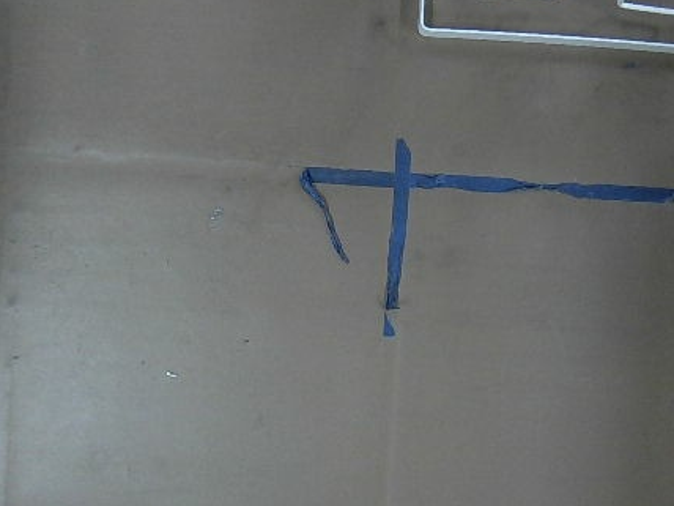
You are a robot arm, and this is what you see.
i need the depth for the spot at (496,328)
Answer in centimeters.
Roughly 47.6 centimeters.
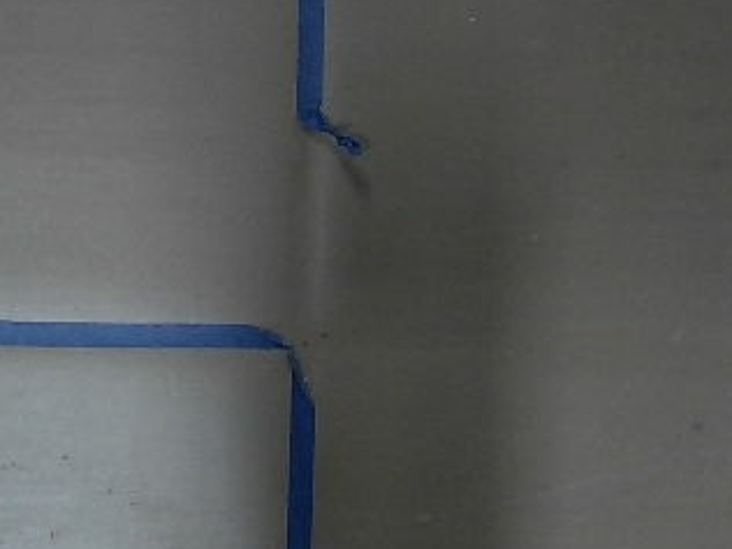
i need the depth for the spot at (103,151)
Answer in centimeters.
Roughly 41.4 centimeters.
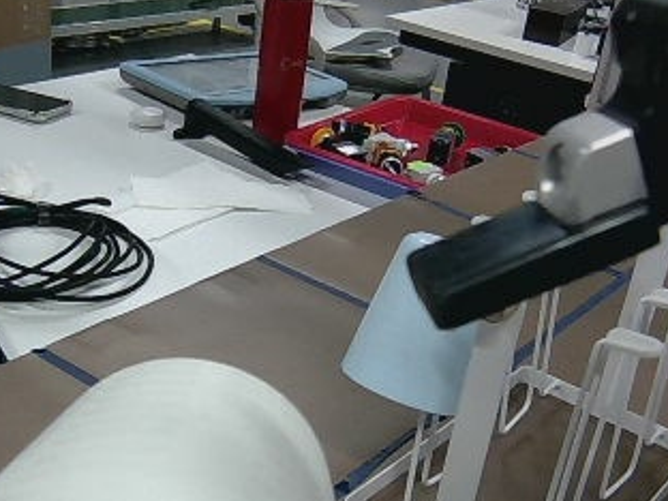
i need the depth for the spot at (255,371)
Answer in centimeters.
Roughly 69.4 centimeters.
